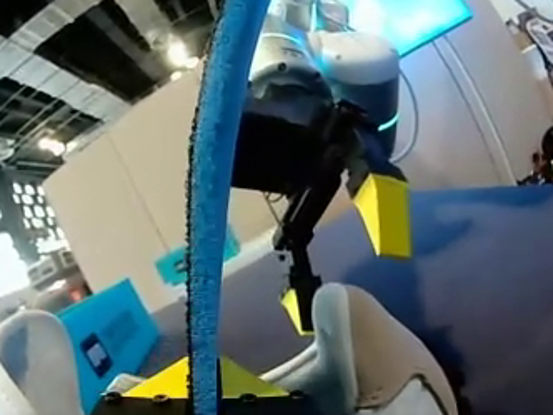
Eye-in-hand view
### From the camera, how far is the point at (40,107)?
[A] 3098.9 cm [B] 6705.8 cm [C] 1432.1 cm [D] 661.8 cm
[D] 661.8 cm

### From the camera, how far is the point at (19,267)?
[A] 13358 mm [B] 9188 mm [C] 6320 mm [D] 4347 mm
[C] 6320 mm

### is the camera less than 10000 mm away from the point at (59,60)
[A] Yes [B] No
[A] Yes

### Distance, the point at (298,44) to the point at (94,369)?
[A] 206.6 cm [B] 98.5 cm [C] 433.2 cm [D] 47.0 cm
[D] 47.0 cm

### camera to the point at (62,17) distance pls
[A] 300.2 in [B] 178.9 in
[B] 178.9 in

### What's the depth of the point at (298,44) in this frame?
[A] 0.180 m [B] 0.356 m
[B] 0.356 m

